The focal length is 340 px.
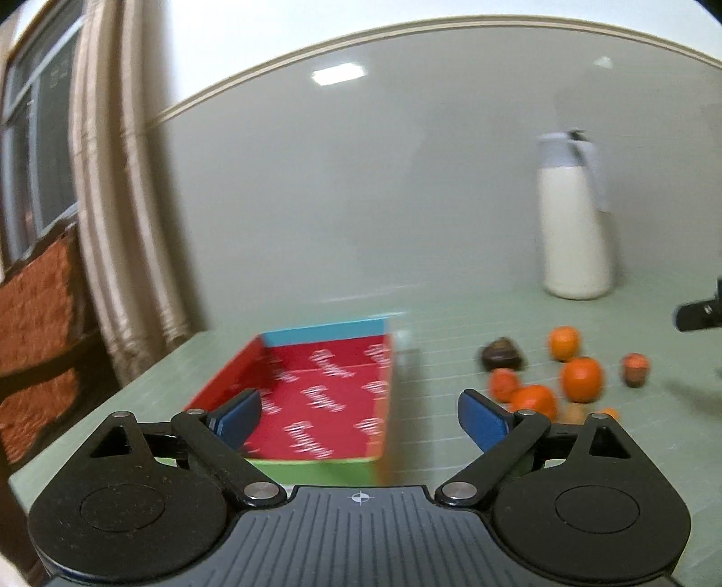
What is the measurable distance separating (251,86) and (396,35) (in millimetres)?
313

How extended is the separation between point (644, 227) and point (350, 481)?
2.337ft

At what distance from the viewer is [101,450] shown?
0.07m

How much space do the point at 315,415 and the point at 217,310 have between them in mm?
514

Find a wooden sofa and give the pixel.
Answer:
(36, 325)

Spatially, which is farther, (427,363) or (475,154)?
(475,154)

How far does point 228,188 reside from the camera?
64.1cm

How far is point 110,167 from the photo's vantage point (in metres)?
0.55

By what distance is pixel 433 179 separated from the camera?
22.10 inches

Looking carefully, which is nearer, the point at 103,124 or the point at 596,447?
the point at 596,447

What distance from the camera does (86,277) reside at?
2.095 feet

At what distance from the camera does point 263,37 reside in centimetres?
53.3

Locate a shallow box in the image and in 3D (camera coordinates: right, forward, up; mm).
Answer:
[316, 393], at (-47, 355, -88)

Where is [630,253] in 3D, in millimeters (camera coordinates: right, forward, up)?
(542, 510, 118)

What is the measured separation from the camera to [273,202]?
0.63m

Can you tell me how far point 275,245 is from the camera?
65.7cm

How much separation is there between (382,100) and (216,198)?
396 millimetres

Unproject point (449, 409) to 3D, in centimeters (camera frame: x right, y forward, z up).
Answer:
(8.1, 28.9, -8.8)

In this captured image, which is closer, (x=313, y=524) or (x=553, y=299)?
(x=313, y=524)

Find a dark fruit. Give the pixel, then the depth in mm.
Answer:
(501, 355), 316 mm
